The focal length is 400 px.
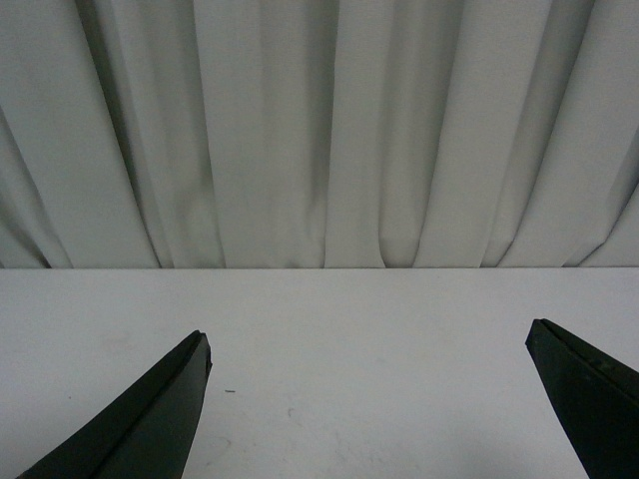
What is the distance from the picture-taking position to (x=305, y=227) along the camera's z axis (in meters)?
0.545

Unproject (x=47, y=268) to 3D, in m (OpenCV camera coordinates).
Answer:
(-0.414, 0.037, 0.599)

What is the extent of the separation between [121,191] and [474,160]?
1.457 ft

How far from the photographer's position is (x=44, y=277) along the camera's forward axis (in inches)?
22.79

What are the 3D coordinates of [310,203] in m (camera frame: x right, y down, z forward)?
(-0.013, -0.054, 0.523)

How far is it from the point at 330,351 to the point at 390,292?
0.138 metres

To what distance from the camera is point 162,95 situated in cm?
44.7

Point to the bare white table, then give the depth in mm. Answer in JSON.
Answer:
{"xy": [349, 329], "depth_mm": 487}

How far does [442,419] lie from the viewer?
0.378 metres

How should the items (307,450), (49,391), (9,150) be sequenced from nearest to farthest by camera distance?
(307,450) < (49,391) < (9,150)

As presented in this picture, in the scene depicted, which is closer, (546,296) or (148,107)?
(148,107)

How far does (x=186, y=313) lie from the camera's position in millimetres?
512

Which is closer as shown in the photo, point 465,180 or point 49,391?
point 49,391

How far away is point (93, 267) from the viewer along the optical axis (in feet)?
1.954

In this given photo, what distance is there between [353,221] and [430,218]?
10.3cm

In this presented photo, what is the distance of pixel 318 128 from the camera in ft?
1.533

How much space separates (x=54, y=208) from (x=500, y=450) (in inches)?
23.36

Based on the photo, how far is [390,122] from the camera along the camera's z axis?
458 mm
